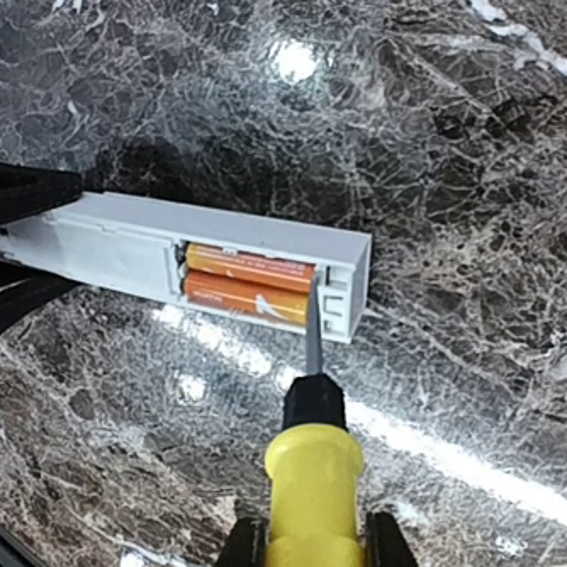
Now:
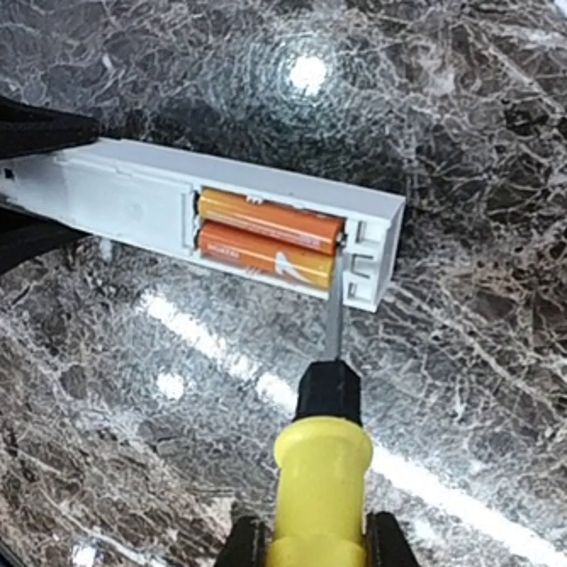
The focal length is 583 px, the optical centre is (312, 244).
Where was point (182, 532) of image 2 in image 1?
[194, 531]
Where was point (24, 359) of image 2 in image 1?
[35, 388]
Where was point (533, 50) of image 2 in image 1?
[456, 55]
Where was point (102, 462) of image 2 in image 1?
[116, 475]
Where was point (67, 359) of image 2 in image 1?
[73, 384]
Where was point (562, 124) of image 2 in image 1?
[490, 124]
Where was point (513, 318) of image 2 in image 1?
[463, 310]
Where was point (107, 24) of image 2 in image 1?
[68, 72]
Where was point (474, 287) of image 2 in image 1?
[423, 285]
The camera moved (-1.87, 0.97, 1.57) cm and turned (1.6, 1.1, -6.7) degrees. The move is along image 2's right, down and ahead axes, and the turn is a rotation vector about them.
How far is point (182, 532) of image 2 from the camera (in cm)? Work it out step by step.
Same point in image 1: (194, 531)
Lens distortion: too large to triangulate
Estimated depth: about 21.6 cm
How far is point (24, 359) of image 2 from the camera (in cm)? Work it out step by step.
Same point in image 1: (35, 388)
Lens distortion: too large to triangulate
Estimated depth: about 24.6 cm
